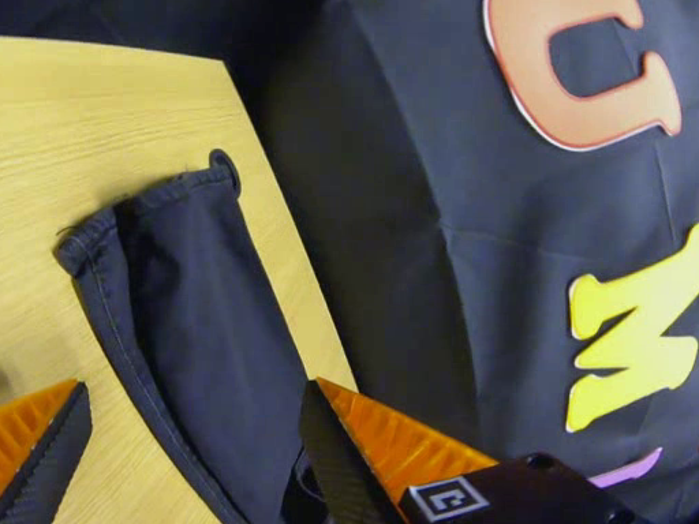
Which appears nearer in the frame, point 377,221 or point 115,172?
point 115,172

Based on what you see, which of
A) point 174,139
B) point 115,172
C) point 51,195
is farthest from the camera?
point 174,139

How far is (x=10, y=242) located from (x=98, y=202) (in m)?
0.07

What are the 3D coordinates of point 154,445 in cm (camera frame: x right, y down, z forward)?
(-10.3, 12.6, 21.7)

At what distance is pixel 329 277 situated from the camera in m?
0.59

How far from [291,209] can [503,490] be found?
50.7 centimetres

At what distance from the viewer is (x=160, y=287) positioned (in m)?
0.22

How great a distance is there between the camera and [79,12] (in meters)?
0.43

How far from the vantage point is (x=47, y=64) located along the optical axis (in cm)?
18.9

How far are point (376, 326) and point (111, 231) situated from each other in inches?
17.71

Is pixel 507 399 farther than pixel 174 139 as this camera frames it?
Yes

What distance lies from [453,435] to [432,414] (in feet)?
0.24

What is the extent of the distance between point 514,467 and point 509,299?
0.52m

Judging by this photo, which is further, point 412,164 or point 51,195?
point 412,164

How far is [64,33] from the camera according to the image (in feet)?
1.48

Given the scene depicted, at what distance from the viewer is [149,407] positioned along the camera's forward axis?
215mm

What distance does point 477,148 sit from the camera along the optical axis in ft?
1.66

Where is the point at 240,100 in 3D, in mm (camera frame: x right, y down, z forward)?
(-130, -235, 510)

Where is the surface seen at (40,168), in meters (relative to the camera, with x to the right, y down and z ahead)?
(-0.155, -0.053, 0.177)

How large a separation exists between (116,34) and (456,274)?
23.73 inches

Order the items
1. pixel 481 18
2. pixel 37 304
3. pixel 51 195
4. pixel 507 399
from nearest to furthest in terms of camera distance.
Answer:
pixel 37 304, pixel 51 195, pixel 481 18, pixel 507 399

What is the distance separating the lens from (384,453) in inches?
4.22

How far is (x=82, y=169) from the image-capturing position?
0.686 ft
